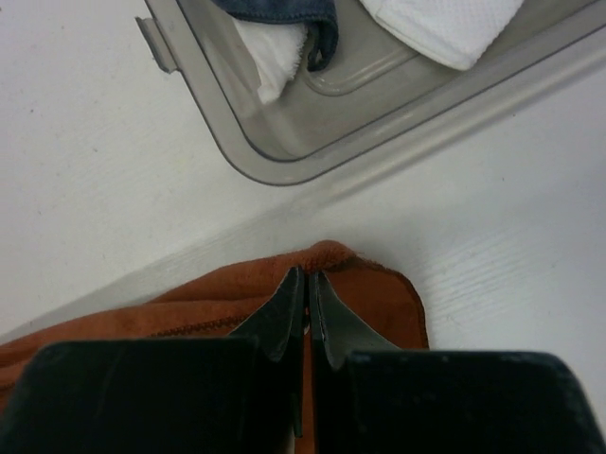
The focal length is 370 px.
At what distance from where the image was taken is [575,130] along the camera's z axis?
0.844 feet

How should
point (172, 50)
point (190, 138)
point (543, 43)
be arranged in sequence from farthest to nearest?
1. point (190, 138)
2. point (543, 43)
3. point (172, 50)

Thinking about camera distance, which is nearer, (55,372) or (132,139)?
(55,372)

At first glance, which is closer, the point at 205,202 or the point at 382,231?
the point at 382,231

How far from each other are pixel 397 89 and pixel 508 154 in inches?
3.68

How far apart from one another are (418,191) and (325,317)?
8.11 inches

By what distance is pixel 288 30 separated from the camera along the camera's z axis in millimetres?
265

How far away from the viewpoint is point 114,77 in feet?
1.039

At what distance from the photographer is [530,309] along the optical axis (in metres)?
0.268

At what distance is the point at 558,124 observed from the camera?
259 millimetres

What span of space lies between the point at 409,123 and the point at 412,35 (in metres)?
0.112

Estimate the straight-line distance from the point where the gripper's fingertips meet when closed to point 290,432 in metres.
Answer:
0.083

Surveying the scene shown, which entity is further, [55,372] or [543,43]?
[543,43]

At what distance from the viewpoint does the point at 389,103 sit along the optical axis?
0.278 m

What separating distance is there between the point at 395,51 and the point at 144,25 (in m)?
0.171

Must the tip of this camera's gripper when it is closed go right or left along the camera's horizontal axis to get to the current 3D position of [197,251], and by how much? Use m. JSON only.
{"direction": "left", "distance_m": 0.093}

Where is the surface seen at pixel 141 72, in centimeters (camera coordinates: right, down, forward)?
(-14.3, -13.6, 31.2)

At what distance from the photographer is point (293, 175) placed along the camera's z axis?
205 mm

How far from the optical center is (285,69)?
27.3 cm

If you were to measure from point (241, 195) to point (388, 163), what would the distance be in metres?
0.118

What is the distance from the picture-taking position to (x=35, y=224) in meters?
0.338

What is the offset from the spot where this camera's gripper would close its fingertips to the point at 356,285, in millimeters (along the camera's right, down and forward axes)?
(33, 18, 107)

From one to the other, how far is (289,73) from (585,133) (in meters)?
0.214

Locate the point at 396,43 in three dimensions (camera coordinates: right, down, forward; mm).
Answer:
(63, -140, 274)

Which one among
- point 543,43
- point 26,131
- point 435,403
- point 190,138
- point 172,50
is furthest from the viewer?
point 26,131

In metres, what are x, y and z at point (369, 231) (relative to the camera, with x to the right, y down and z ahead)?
(0.045, -0.001, 0.285)

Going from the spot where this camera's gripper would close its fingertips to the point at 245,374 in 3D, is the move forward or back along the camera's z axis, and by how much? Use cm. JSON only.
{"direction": "back", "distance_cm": 11.4}
